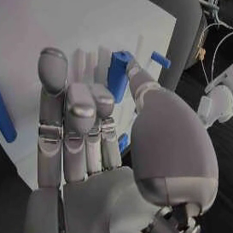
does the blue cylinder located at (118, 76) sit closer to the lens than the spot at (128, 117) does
Yes.
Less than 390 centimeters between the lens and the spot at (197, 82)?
Yes.
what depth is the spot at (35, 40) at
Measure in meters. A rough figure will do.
About 0.08 meters.
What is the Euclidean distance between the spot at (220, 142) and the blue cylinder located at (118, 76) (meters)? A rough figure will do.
About 1.80 meters.
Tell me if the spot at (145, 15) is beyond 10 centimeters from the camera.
Yes.
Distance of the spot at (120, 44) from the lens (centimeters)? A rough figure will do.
About 16 centimeters.
